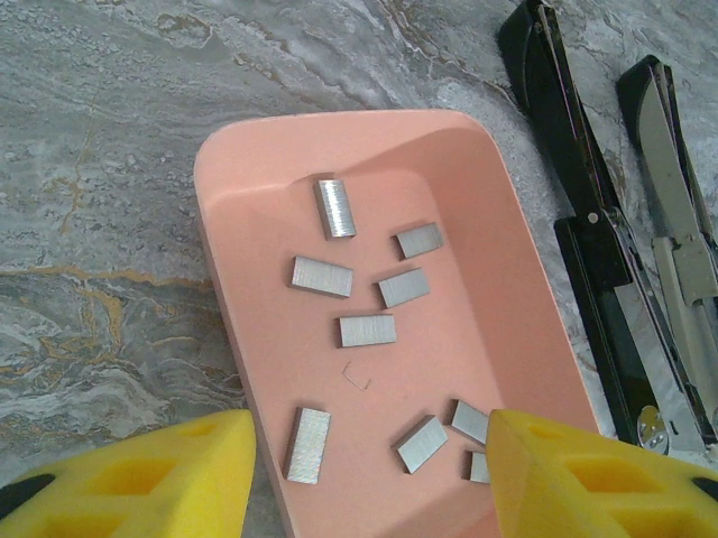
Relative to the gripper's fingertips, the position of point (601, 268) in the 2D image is higher.
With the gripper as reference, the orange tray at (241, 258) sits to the left.
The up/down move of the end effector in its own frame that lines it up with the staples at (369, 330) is 3.1 cm down.
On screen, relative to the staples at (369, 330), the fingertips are lower.
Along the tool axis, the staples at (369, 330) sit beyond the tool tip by 8.8 cm.
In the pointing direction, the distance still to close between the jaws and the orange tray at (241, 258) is 8.8 cm.
